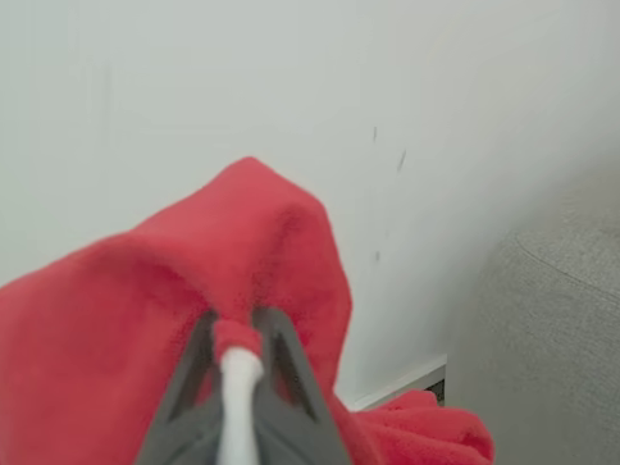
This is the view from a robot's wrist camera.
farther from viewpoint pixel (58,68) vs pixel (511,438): Pixel (511,438).
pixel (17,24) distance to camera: 38.0 cm.
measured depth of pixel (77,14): 40.0 cm.
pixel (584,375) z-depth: 45.7 cm.
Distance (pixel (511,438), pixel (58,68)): 44.5 cm.
